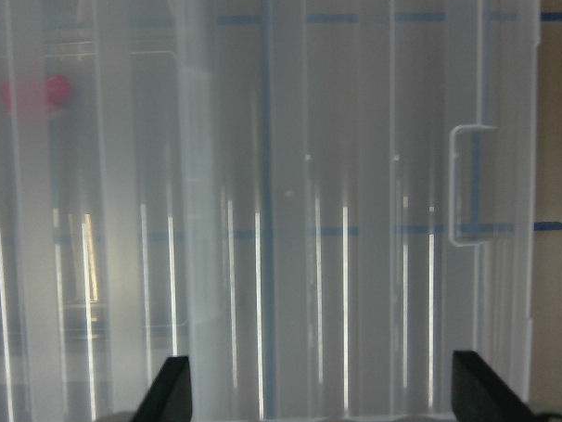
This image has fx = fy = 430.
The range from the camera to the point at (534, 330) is 51 centimeters.
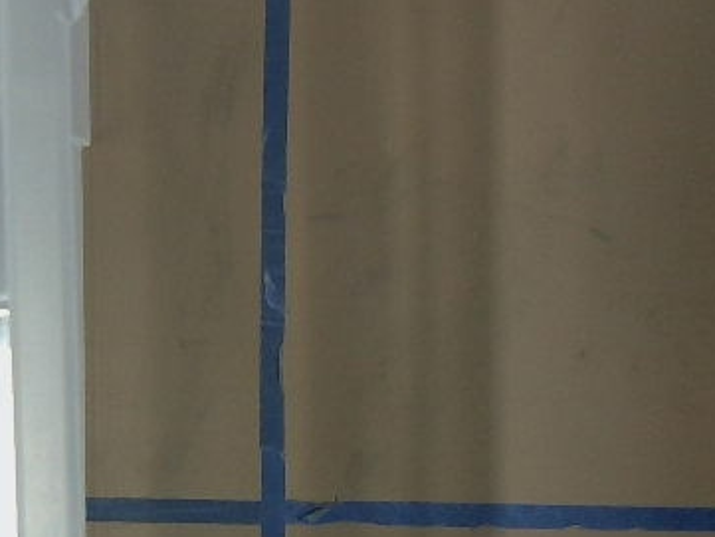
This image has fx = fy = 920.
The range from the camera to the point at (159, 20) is 38 centimeters.
